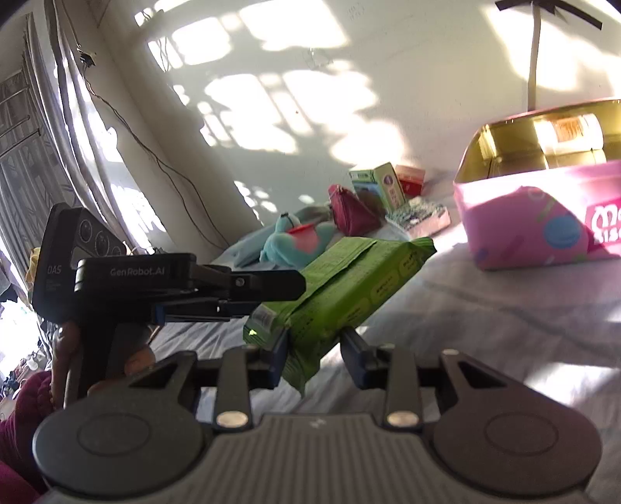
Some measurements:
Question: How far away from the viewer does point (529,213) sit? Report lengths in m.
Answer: About 0.155 m.

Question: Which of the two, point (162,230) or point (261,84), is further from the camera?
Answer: Point (162,230).

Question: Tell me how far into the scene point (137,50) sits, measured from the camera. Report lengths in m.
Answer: About 0.597 m.

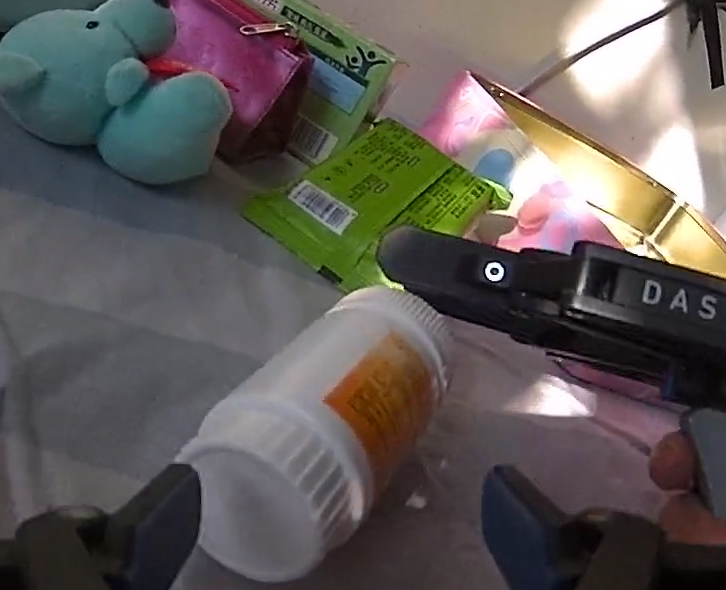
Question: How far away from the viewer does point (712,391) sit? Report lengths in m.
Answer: About 0.208 m.

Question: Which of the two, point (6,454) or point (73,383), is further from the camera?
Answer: Point (73,383).

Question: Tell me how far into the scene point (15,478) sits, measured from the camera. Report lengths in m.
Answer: About 0.176 m.

